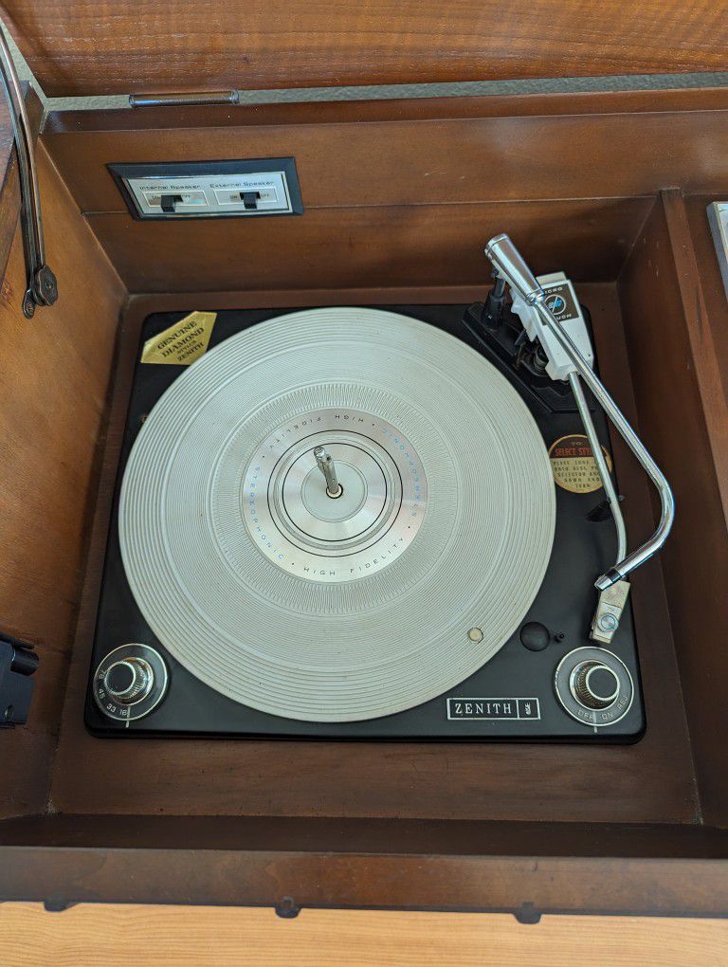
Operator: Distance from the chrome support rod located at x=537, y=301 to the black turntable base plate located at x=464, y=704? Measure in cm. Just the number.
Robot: 24.9
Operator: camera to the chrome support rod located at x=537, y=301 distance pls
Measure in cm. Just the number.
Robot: 57.1
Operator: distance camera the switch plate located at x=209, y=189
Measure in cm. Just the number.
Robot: 62.0
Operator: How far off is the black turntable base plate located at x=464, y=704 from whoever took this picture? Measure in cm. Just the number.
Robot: 56.2
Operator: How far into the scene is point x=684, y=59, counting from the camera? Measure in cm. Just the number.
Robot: 57.5
